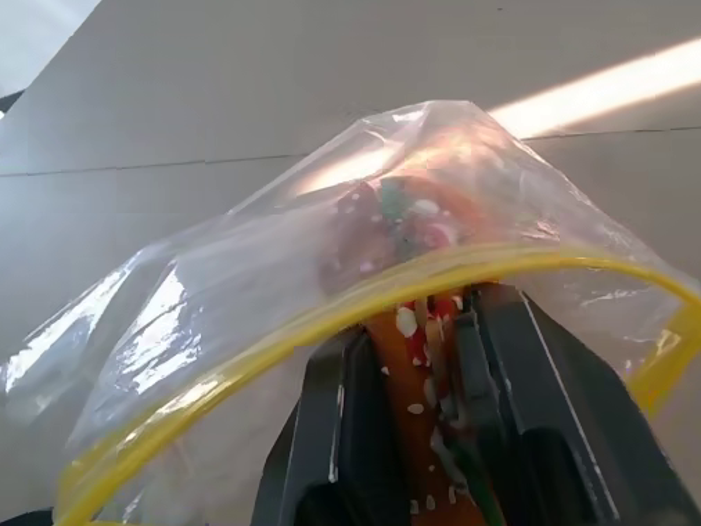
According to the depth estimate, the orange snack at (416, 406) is 7.9 cm from the camera.
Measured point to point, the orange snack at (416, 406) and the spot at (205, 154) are 32.2 cm apart.
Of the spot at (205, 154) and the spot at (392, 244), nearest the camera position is the spot at (392, 244).
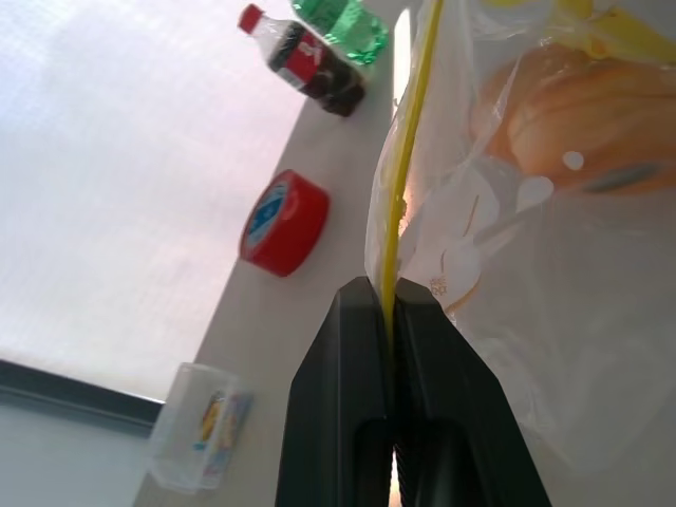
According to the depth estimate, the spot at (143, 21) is 68.8 cm from the camera.
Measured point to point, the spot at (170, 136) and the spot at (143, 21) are 19.3 cm apart.
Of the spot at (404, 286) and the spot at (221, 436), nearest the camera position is the spot at (404, 286).
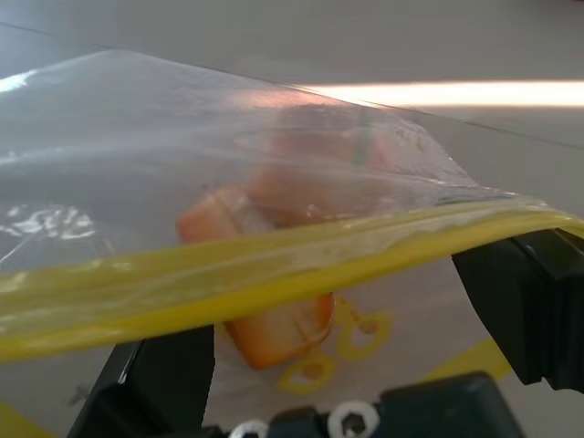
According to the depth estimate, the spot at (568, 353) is 6.5 cm from the camera.
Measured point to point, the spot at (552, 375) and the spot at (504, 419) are 3.3 cm apart.
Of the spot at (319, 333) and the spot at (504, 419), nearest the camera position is the spot at (504, 419).
